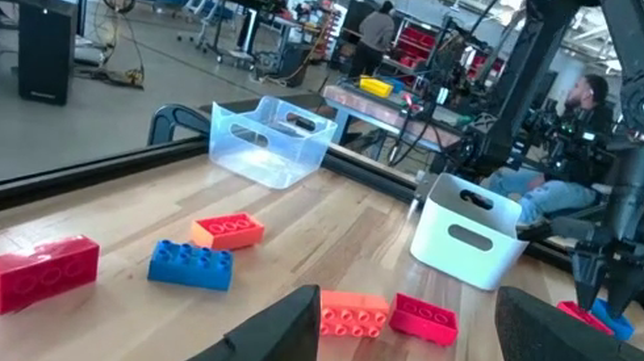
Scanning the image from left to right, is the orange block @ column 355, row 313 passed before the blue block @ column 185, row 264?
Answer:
No.
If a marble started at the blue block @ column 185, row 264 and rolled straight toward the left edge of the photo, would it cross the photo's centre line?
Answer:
No.
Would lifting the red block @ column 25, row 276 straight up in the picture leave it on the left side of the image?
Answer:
Yes.
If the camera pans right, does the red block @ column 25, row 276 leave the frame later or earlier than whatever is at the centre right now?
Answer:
Earlier.
